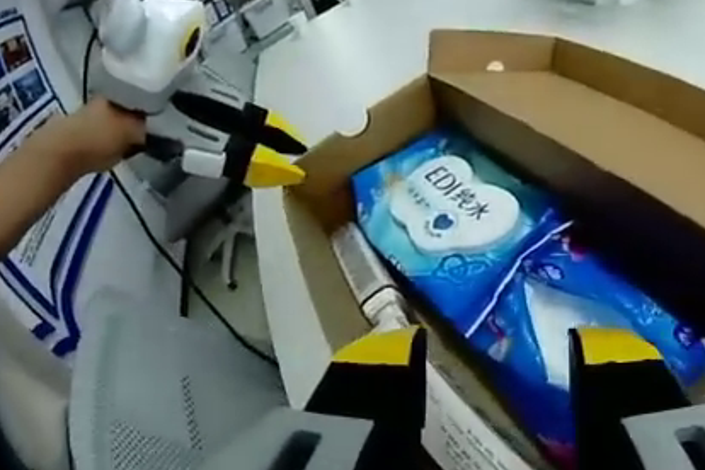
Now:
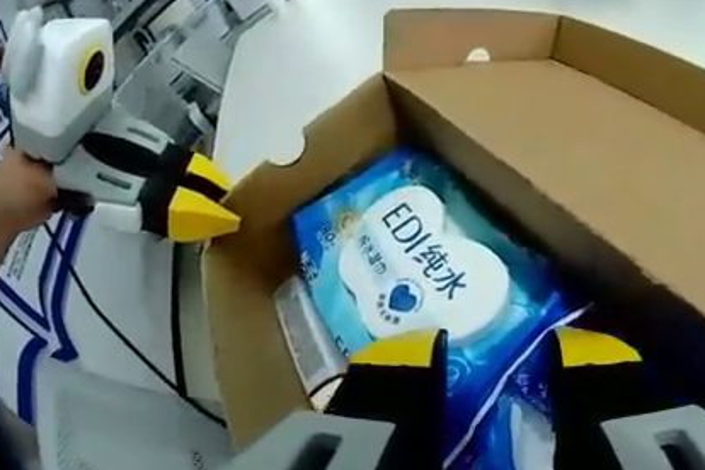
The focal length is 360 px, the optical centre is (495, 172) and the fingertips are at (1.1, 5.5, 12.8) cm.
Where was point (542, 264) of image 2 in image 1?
[544, 196]
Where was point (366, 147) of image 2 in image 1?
[411, 129]
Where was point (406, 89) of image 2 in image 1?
[448, 84]
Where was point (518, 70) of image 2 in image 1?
[526, 76]
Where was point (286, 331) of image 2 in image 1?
[342, 260]
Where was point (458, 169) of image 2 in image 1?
[484, 141]
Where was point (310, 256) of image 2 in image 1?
[364, 206]
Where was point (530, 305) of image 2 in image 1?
[534, 224]
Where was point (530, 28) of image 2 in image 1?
[534, 47]
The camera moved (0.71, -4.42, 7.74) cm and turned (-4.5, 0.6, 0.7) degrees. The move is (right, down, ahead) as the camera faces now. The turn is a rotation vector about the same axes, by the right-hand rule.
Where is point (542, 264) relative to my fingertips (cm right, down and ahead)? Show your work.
Same point in image 1: (544, 196)
Lens distortion: small
Corrected for the turn = (544, 196) rotated by (4.5, -0.6, -0.7) degrees = (540, 167)
Parallax in y = 167 - 264 = -97 px
Pixels from centre = 167 - 172 = -5 px
Depth = (focal length × move down - pixels from centre × move ahead) / parallax = (360 × (-4.42) - (-5) × 7.74) / (-97) = (-1591.2 - (-38.7)) / (-97) = -1552.5 / (-97) = 16.0 cm
Right of the camera ≈ 2.2 cm
Down from the camera ≈ 4.2 cm
Offset = (right, down, depth) - fingertips = (2.2, 4.2, 16.0) - (1.1, 5.5, 12.8) = (1.1, -1.3, 3.2) cm
If I closed now, would that point be between the fingertips? no
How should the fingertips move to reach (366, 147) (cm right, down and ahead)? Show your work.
Same point in image 1: (411, 129)
Lens distortion: small
Corrected for the turn = (411, 129) rotated by (4.5, -0.6, -0.7) degrees = (405, 101)
Parallax in y = 101 - 147 = -46 px
Pixels from centre = 101 - 172 = -71 px
Depth = (focal length × move down - pixels from centre × move ahead) / parallax = (360 × (-4.42) - (-71) × 7.74) / (-46) = (-1591.2 - (-549.54)) / (-46) = -1041.66 / (-46) = 22.6 cm
Right of the camera ≈ -8.4 cm
Down from the camera ≈ -1.7 cm
Offset = (right, down, depth) - fingertips = (-8.4, -1.7, 22.6) - (1.1, 5.5, 12.8) = (-9.5, -7.2, 9.8) cm
If I closed now, would that point be between the fingertips? no
